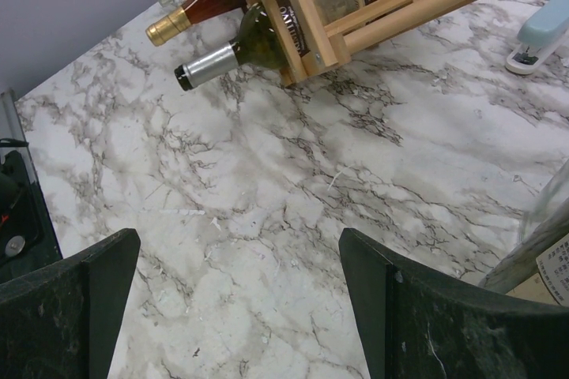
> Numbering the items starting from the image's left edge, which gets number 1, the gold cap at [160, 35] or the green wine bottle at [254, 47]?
the gold cap
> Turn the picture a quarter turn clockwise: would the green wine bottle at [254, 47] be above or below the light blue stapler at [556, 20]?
above
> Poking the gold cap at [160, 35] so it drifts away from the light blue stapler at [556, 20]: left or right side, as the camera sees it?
right
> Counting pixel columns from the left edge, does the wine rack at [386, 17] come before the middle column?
no
